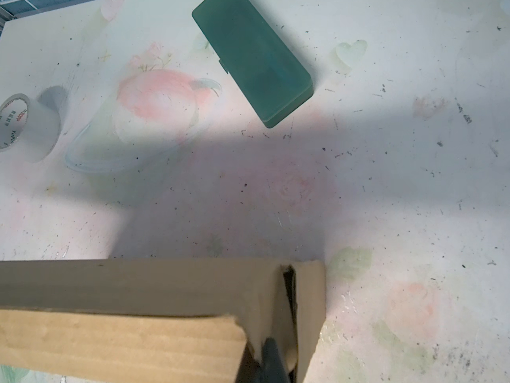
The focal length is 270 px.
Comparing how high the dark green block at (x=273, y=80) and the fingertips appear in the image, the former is higher.
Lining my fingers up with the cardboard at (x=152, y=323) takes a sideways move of 34 mm to the left.
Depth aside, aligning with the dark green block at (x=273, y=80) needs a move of 22 mm to the right and 64 mm up.
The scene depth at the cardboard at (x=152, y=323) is 88 mm.
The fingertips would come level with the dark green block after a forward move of 265 mm.
